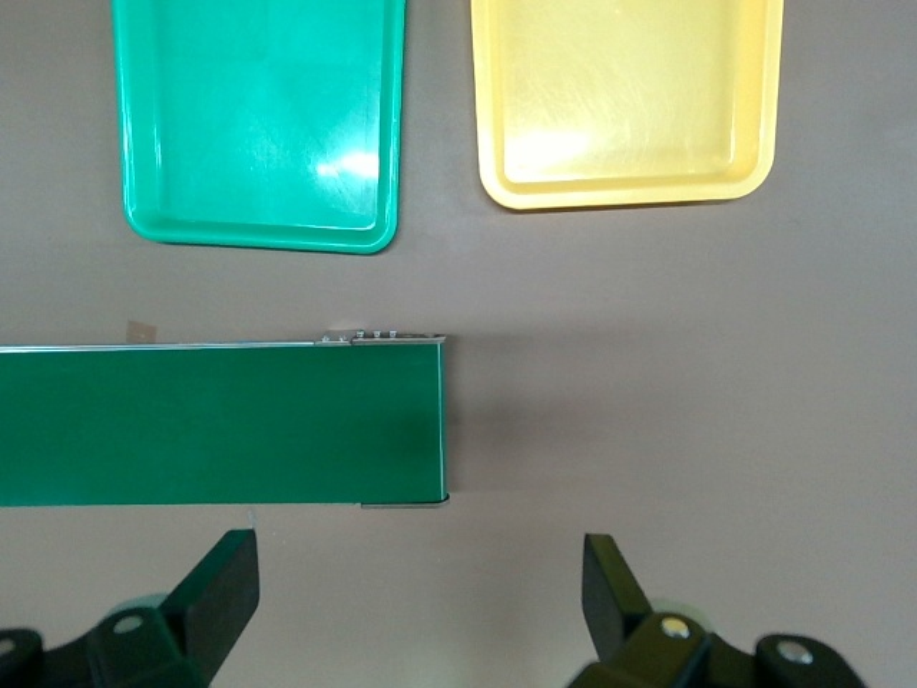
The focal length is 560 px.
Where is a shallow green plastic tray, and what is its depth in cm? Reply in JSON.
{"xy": [260, 106], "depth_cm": 51.5}
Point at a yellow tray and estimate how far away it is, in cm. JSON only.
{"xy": [616, 101], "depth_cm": 51.1}
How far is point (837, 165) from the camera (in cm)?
52.2
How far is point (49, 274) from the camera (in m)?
0.545
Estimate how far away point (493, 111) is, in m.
0.498
